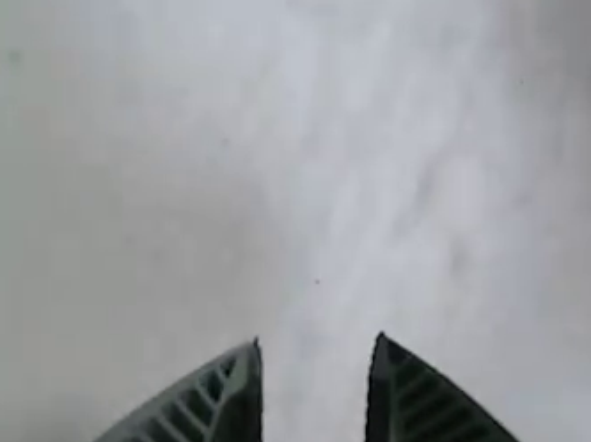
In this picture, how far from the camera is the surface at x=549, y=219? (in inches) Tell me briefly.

From where the picture was taken, the surface at x=549, y=219 is about 6.5 in away.

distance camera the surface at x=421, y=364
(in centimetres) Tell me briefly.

In camera coordinates, the surface at x=421, y=364 has a depth of 12.1 cm.

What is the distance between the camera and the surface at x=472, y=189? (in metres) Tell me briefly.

Looking through the camera, the surface at x=472, y=189 is about 0.169 m away.

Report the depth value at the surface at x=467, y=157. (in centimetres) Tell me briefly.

Relative to the camera, the surface at x=467, y=157 sits at a depth of 17.0 cm.

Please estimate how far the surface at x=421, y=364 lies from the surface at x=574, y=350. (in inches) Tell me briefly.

The surface at x=574, y=350 lies at a distance from the surface at x=421, y=364 of about 2.2 in.

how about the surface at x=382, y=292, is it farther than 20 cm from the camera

No.

